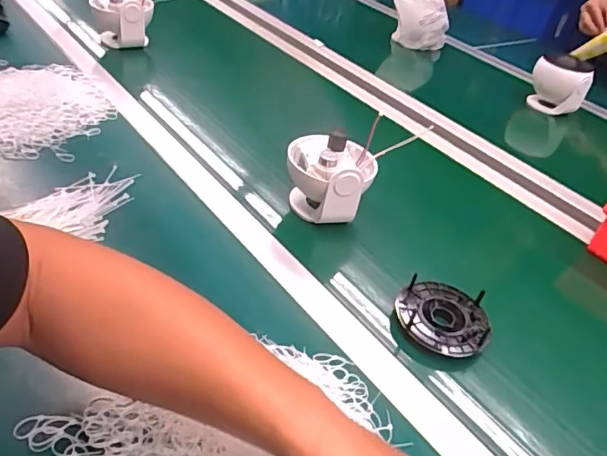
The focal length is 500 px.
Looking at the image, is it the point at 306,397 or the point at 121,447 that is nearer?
the point at 306,397

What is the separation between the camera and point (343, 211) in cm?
64.3

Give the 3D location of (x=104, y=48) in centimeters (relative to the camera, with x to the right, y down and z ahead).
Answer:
(-41.5, -37.3, 105.0)

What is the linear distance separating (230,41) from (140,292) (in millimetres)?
915

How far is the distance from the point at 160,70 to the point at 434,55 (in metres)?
0.722

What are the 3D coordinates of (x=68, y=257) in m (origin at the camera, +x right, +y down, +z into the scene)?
(-0.153, 0.019, 0.328)

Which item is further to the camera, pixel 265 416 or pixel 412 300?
pixel 412 300

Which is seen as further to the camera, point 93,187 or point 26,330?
point 93,187

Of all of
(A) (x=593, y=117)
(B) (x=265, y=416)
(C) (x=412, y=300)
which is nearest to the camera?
(B) (x=265, y=416)

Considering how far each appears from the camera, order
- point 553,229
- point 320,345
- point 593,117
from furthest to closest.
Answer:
point 593,117 > point 553,229 > point 320,345

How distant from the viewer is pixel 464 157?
0.858 m

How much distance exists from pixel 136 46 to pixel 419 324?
0.846 metres

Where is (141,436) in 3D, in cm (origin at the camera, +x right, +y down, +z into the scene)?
(-13.1, 16.8, 40.7)

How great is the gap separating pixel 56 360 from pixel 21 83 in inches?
23.73

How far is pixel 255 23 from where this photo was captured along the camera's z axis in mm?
1320

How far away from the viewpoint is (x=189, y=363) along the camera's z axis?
1.001ft

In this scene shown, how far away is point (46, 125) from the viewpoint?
0.736 m

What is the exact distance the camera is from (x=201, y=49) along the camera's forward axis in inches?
43.35

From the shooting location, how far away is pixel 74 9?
1265mm

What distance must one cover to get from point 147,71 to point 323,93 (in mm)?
379

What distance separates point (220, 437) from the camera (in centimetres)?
39.9

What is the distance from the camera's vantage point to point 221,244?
1.976 ft

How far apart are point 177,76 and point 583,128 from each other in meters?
1.023
